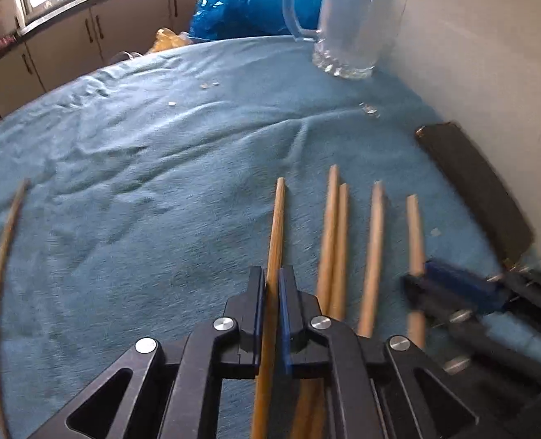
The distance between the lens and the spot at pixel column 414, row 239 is 14 cm.
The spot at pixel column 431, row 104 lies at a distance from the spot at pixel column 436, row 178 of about 26 cm.
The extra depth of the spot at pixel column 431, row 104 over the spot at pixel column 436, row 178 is 15 cm.
